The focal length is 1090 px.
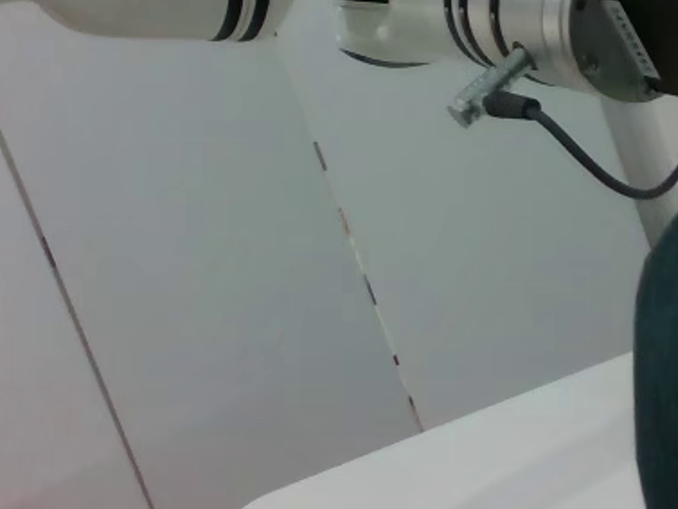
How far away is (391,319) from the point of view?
1.346 meters

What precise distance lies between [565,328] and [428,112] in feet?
0.996

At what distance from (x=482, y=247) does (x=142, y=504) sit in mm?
536

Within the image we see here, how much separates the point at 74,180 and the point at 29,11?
0.681 feet

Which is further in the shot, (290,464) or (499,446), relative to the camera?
(290,464)

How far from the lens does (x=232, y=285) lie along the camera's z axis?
1.359 metres

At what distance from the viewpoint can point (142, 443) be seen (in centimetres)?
138.8

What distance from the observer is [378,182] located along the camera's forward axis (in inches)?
51.50

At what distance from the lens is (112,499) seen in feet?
4.593

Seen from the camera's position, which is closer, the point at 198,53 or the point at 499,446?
the point at 499,446

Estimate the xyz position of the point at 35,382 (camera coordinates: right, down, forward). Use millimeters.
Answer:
(-372, 156, 1383)

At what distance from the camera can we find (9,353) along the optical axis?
1.380 m

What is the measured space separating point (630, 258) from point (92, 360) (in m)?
0.666

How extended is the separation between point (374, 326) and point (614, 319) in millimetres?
292

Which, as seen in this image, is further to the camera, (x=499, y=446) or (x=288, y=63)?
(x=288, y=63)

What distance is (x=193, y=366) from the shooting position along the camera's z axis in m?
1.373

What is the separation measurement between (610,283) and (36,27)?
747 millimetres

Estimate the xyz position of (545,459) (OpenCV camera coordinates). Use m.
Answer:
(0.118, 0.117, 0.622)

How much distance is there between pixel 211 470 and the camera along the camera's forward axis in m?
1.389

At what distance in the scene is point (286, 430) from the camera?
1.378 metres

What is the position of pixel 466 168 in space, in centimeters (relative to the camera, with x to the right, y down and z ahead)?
(15.0, -10.2, 127.1)
